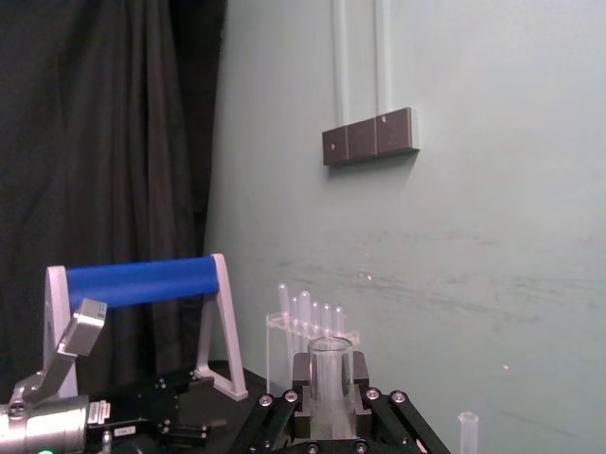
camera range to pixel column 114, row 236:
109.8 centimeters
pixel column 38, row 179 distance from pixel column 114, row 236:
27.6 centimeters
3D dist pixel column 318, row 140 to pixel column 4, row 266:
95.4 centimeters
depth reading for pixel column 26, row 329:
106.1 centimeters
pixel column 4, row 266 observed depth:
104.2 centimeters
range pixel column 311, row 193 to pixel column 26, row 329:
90.8 centimeters
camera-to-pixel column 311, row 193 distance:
106.4 centimeters
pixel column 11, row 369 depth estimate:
104.6 centimeters
